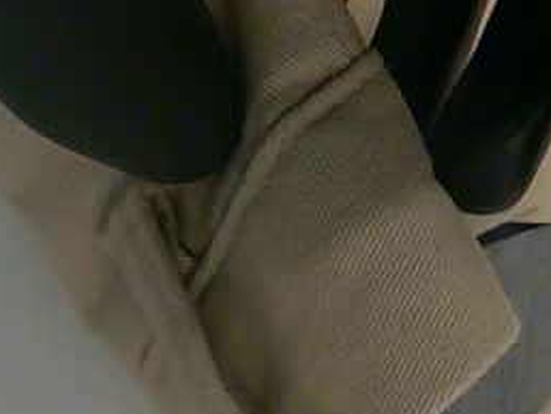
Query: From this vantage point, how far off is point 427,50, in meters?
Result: 0.137m.
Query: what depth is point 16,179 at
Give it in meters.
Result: 0.150m.
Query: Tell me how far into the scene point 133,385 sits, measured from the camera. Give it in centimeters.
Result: 15.2cm.
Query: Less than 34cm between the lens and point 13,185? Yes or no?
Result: Yes.
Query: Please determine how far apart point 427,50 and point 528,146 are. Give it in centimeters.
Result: 2.7cm.
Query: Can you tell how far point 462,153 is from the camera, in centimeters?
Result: 12.0cm.
